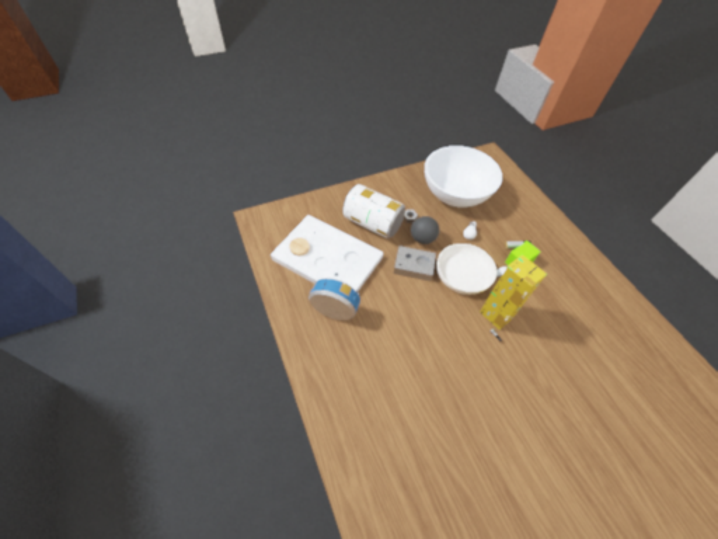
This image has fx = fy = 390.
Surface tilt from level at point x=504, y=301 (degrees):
90
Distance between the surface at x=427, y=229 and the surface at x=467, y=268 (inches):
4.4
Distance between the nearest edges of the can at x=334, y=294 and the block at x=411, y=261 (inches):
4.2
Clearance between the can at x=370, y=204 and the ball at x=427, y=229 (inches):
1.0
